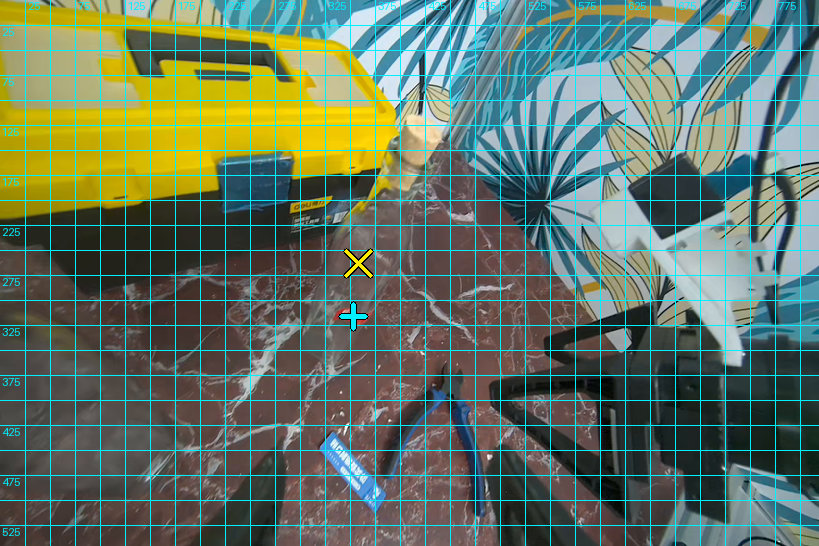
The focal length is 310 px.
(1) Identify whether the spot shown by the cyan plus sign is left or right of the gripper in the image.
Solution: left
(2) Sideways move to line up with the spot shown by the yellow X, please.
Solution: left by 22 mm
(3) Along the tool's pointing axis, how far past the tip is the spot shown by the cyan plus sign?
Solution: 170 mm
